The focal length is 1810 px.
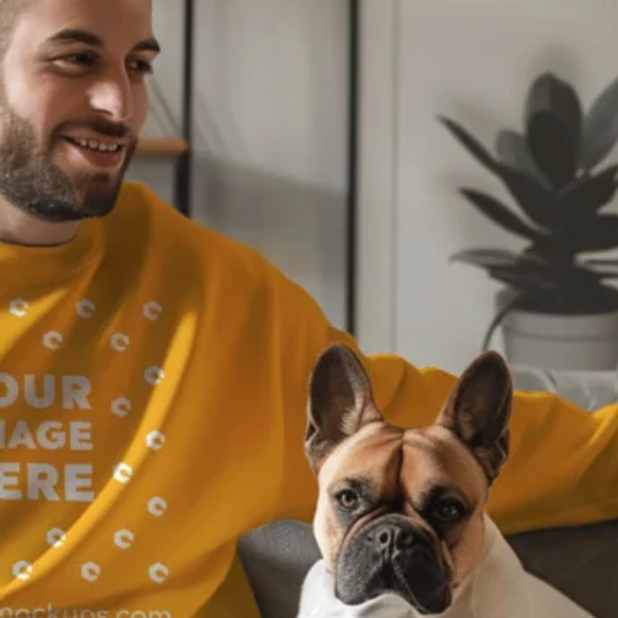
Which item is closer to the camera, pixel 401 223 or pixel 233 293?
pixel 233 293

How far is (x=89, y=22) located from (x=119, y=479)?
0.50m

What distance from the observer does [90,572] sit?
1853 mm

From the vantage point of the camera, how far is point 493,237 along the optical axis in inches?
147

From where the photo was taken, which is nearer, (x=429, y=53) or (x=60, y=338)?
(x=60, y=338)

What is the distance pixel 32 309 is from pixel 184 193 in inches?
67.9

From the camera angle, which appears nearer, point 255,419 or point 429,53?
point 255,419

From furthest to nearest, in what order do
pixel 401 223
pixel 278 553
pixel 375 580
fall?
pixel 401 223
pixel 278 553
pixel 375 580

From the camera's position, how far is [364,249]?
371cm

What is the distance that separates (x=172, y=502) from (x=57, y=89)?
47 centimetres

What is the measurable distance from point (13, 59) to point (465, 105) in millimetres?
1884

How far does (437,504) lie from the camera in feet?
5.93

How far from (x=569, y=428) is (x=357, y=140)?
1657 millimetres

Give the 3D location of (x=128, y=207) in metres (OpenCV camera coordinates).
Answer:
(-0.21, -0.12, 2.10)

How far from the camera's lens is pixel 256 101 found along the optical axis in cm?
374

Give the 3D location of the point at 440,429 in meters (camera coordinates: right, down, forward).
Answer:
(0.13, 0.12, 1.86)

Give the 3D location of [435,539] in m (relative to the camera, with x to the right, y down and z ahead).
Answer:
(0.13, 0.23, 1.79)

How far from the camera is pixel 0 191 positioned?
198cm

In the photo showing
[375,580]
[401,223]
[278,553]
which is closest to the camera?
[375,580]

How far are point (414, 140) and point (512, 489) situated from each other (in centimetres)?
174

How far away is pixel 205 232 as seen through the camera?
210cm

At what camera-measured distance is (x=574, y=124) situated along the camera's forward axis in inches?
148

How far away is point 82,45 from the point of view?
196cm
